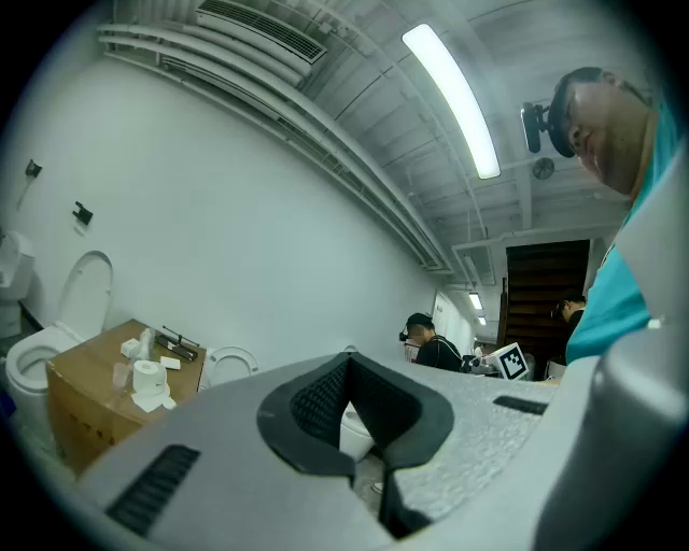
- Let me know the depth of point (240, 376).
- about 83.7cm
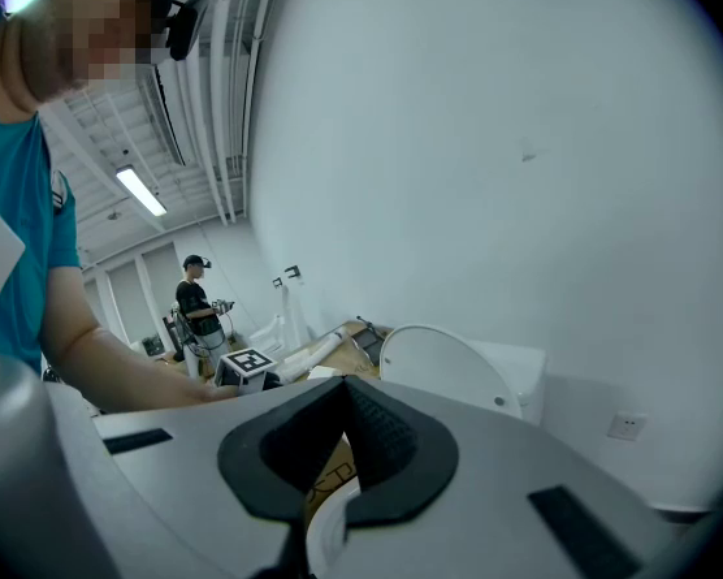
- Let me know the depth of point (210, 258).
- about 297.9cm
